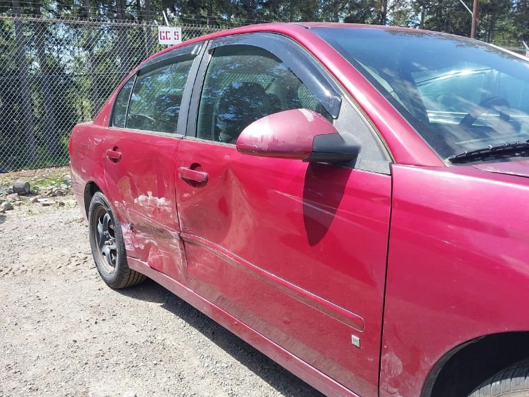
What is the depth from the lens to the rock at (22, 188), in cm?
768.4
